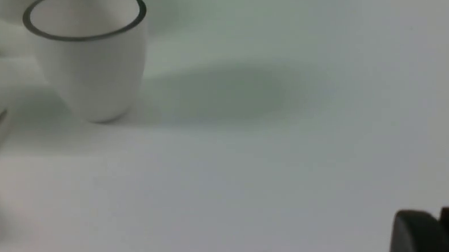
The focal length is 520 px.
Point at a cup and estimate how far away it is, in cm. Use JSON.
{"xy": [84, 22], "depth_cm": 37.6}
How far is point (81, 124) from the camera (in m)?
0.374
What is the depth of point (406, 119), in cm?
38.5
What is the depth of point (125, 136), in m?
0.364
